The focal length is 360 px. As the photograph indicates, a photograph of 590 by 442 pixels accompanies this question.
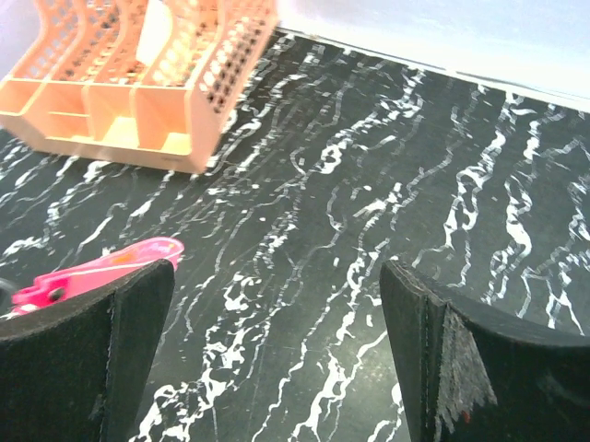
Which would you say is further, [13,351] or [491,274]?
[491,274]

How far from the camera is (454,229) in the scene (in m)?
0.37

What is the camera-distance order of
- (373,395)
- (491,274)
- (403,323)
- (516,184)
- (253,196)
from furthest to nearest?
(253,196) → (516,184) → (491,274) → (373,395) → (403,323)

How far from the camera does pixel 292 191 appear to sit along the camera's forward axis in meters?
0.43

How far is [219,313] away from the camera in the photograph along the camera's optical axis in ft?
1.26

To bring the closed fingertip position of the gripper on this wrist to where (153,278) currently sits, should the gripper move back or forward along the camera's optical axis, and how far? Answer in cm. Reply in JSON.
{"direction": "back", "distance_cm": 2.5}

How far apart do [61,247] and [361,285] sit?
0.39m

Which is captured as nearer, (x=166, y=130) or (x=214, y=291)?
(x=214, y=291)

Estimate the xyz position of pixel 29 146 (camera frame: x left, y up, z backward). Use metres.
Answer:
(0.436, 0.127, -0.586)

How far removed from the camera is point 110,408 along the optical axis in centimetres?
9.3

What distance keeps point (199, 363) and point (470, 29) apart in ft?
1.61

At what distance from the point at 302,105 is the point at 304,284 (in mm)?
254

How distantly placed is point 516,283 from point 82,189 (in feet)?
1.81

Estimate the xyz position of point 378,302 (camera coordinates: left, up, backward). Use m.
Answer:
(-0.081, -0.076, -0.353)

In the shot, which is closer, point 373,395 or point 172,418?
point 373,395

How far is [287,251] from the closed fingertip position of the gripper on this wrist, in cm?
25.0

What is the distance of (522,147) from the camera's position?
39.4cm

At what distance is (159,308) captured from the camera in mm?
131

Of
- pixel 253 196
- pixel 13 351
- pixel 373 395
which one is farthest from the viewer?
pixel 253 196

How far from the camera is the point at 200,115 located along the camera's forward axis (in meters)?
0.45

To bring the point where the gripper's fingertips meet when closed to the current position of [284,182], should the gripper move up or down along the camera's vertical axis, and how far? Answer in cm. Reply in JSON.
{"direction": "up", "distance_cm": 6.7}

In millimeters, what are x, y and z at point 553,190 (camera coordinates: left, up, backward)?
(-263, 35, -365)

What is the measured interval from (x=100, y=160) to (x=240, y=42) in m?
0.27

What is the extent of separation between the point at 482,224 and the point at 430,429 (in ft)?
1.03

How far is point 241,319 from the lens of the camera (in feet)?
1.23

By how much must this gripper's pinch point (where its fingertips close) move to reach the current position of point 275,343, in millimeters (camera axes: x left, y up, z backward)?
(12, -101, -207)

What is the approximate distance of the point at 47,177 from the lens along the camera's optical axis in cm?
54.3
